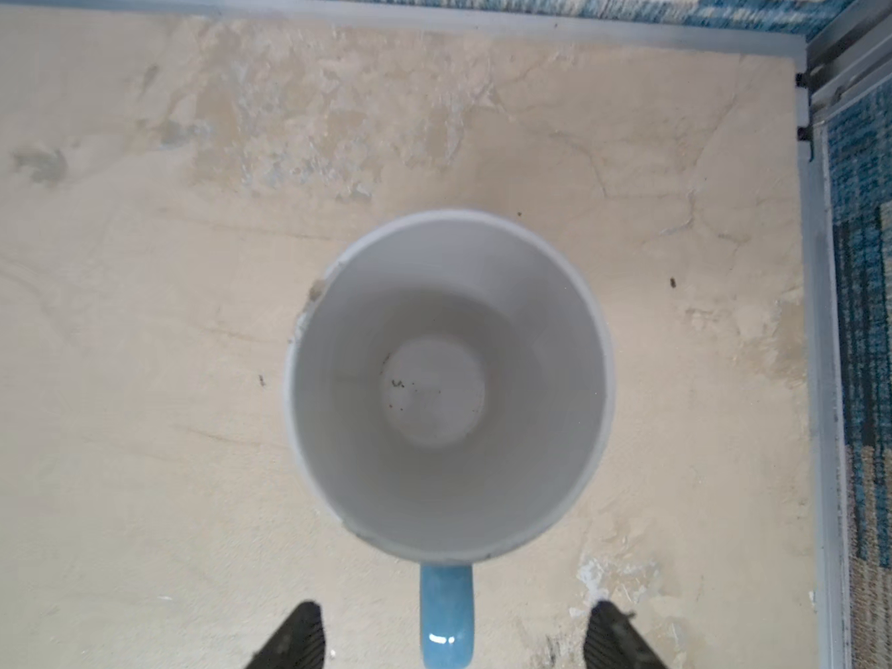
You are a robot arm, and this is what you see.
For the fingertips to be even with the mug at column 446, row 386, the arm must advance 12.8cm.
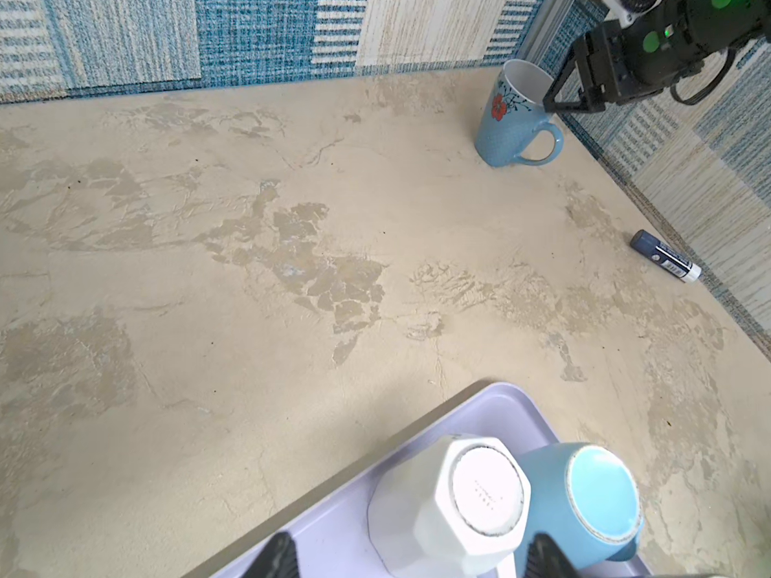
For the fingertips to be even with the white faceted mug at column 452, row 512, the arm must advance 10.4cm.
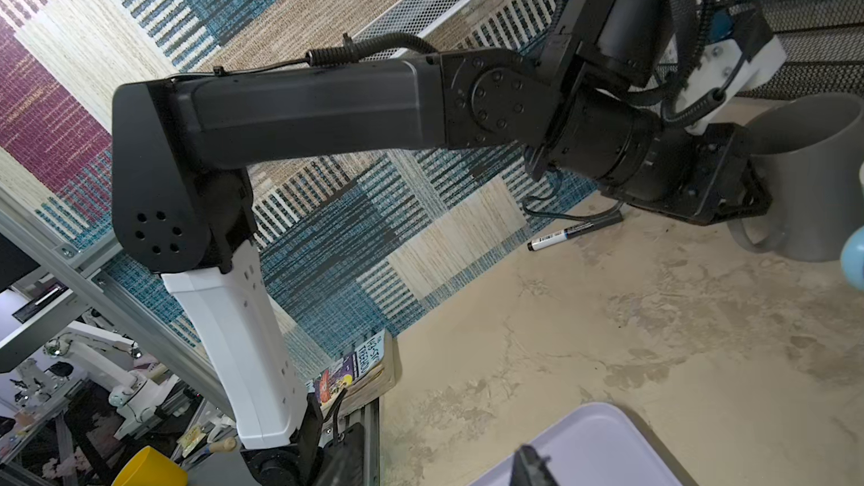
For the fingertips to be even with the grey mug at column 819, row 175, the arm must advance 22.7cm.
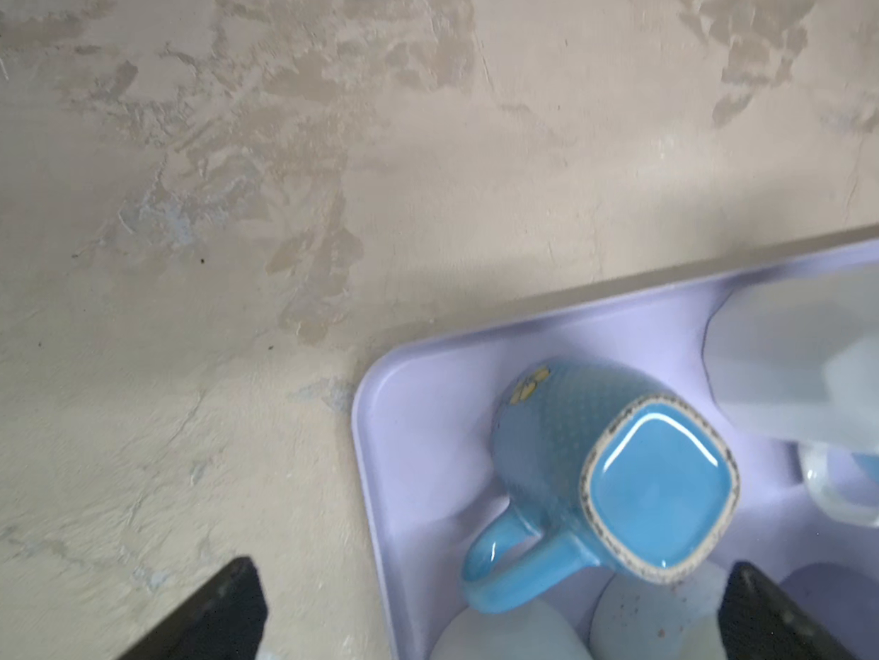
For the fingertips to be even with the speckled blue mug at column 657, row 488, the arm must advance 5.1cm.
